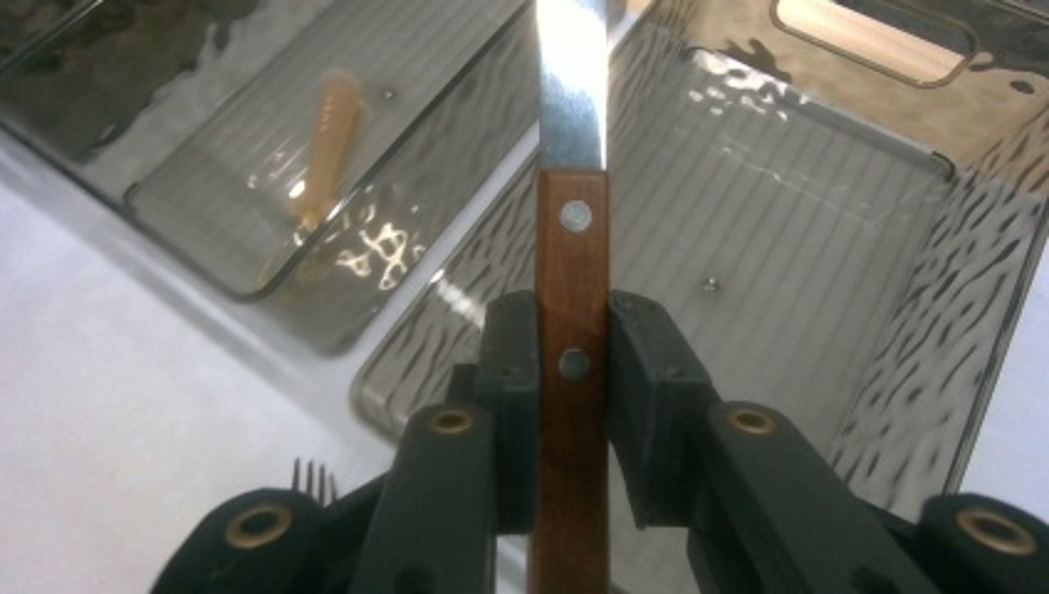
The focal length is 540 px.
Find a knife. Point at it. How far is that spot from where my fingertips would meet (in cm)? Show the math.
Where the fingertips would meet: pixel (566, 328), depth ≈ 11.2 cm
Knife: pixel (570, 538), depth ≈ 8.5 cm
Ahead = object depth − fingertip depth = 8.5 − 11.2 = -2.7 cm
Right of the fingertips ≈ -0.1 cm
Down from the fingertips ≈ 3.2 cm
Straight-line distance = √(ahead² + right² + down²) = √((-2.7)² + (-0.1)² + 3.2²) = 4.2 cm
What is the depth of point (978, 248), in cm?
20.2
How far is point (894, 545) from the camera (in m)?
0.048
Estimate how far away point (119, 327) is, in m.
0.248
